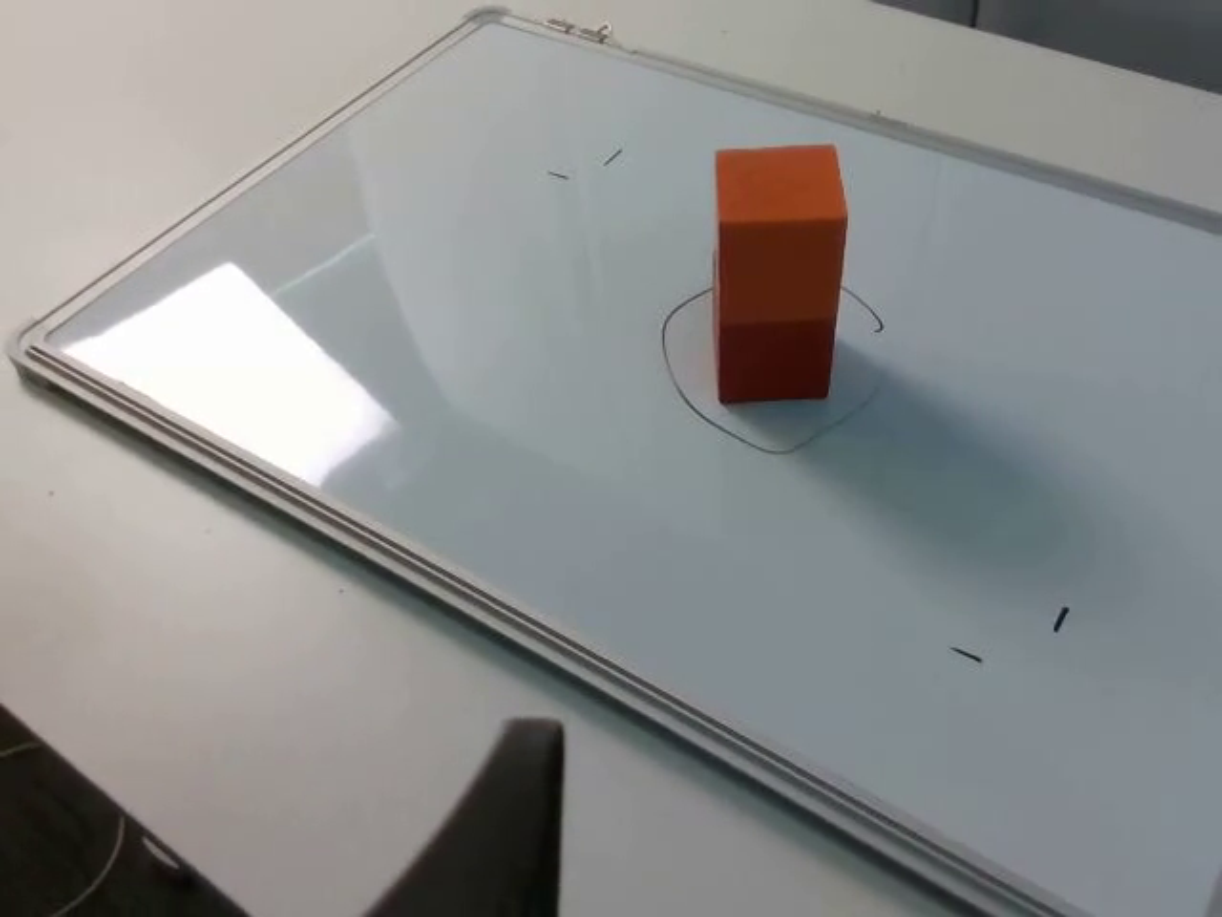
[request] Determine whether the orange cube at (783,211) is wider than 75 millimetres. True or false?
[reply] False.
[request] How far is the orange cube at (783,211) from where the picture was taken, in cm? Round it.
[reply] Roughly 45 centimetres.
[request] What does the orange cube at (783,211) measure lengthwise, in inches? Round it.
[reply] Probably 4 inches.
